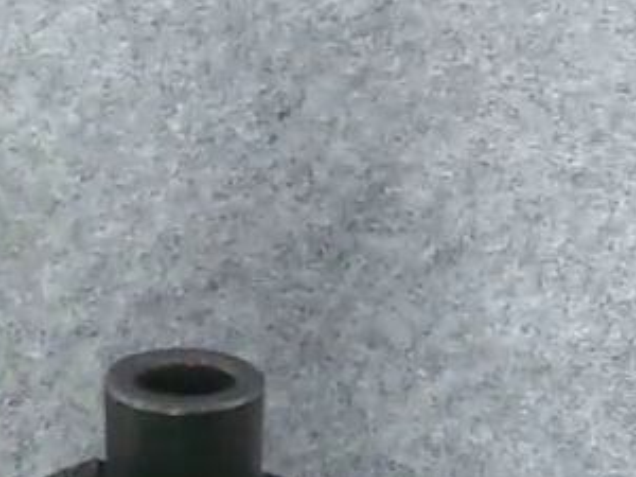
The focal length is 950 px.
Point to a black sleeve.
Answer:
(181, 467)

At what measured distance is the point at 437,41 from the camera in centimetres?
29.0

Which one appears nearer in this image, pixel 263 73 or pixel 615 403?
pixel 615 403

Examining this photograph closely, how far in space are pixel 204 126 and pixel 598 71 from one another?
112mm

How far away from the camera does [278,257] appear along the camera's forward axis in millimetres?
262

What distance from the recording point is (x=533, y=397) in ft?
0.799

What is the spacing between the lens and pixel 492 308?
0.254 meters

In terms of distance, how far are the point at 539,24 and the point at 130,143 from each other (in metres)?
0.123

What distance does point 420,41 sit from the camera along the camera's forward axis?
0.290 meters

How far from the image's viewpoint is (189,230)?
0.873 feet

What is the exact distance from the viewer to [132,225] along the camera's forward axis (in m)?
0.267

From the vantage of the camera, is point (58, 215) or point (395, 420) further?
point (58, 215)

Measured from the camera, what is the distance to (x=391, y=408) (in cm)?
24.3

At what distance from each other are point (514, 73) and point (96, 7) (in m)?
0.127

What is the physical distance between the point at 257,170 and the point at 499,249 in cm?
7.0

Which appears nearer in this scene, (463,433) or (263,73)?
(463,433)

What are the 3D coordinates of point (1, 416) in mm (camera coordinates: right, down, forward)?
(-84, 47, 244)

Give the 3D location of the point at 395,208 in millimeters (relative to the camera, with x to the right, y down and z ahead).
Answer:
(21, -8, 267)
